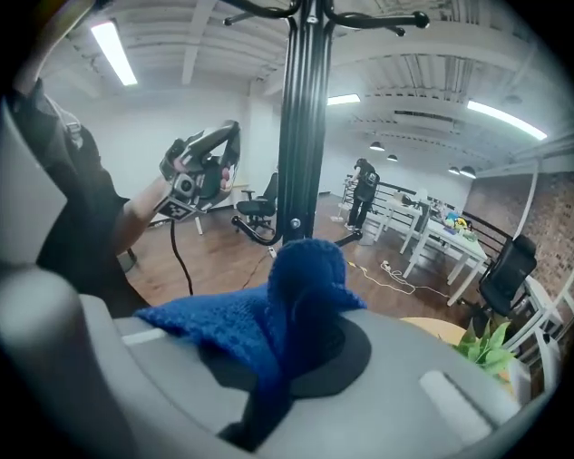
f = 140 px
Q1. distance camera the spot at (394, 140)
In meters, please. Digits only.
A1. 4.40

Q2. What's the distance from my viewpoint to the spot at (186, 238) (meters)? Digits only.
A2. 2.05

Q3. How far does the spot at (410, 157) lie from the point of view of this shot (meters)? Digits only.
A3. 4.16

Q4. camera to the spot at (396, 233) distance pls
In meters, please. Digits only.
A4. 2.63

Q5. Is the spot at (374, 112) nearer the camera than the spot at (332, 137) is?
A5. yes

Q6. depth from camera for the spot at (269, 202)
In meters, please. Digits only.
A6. 2.20

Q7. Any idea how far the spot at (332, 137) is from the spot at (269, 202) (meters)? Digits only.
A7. 3.98

